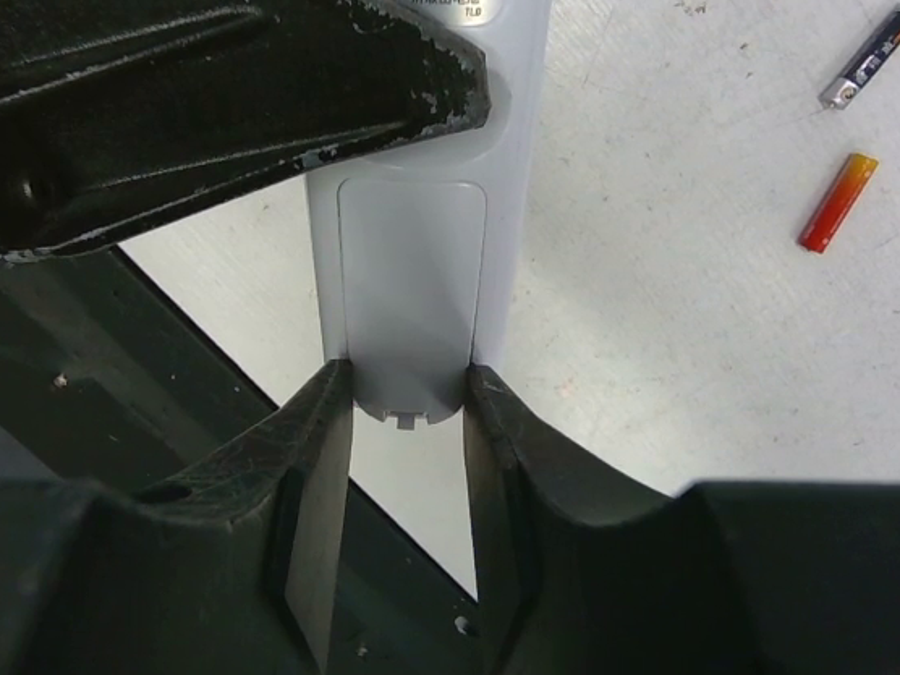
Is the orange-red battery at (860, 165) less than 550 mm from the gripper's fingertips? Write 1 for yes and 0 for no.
1
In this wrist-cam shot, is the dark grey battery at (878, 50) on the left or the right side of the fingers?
right
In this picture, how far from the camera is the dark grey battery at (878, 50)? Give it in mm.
242 mm
